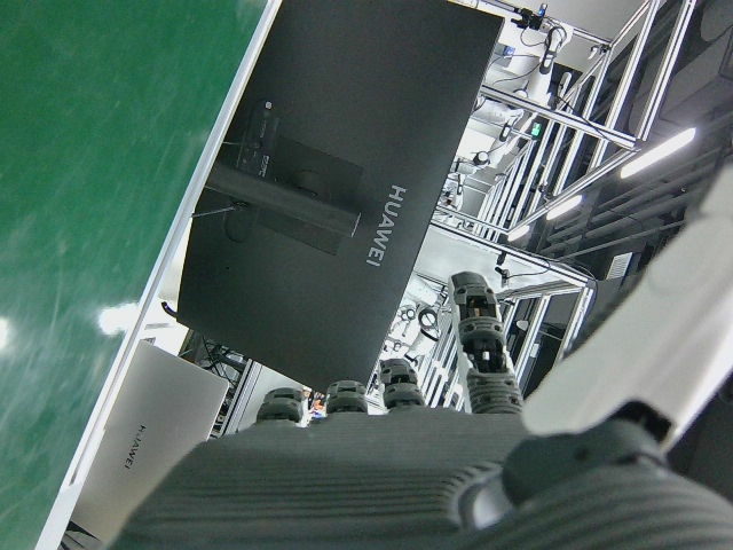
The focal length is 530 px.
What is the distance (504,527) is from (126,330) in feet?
0.871

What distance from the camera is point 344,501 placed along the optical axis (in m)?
0.083

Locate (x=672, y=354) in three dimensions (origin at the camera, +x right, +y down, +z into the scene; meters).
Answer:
(0.041, 0.010, 0.071)

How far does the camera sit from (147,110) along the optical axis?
229 mm

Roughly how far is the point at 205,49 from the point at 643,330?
0.815 feet

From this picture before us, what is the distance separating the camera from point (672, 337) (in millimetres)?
72

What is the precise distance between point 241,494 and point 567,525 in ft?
0.165

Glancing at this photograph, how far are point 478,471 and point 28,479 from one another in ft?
0.807

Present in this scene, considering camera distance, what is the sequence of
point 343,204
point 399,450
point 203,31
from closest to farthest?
point 399,450 → point 203,31 → point 343,204

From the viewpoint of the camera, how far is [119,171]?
8.88 inches

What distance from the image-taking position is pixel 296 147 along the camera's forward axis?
69.2 cm

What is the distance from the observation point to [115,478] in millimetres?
867

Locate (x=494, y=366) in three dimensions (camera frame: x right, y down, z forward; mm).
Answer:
(45, 31, 188)

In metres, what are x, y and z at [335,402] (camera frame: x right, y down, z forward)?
(-0.013, 0.047, 0.202)

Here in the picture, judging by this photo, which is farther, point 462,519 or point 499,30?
point 499,30

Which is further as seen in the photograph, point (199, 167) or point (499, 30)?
point (499, 30)

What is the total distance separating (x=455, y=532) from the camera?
7.6cm

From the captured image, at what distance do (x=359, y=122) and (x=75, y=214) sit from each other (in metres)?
0.498

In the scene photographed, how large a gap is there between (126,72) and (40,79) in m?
0.046

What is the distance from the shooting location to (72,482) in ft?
0.969

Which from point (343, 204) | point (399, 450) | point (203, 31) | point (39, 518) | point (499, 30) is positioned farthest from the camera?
point (343, 204)

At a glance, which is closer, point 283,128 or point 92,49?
point 92,49

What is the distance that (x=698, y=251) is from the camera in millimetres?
75
